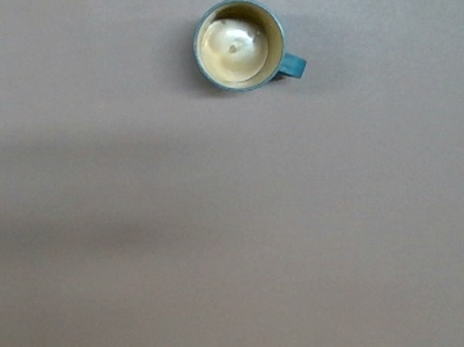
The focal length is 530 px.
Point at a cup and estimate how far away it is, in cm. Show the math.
Position in the image: (240, 43)
Endpoints: (195, 55), (283, 33)
Size in the image = √((283 - 195)² + (55 - 33)²) = 91 px
Real size ≈ 9.0 cm
Depth = focal length × real size / size in the image = 530 × 9.0 / 91 = 52.4 cm
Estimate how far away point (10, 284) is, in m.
0.633
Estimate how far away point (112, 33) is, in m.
0.563
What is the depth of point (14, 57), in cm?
57.2
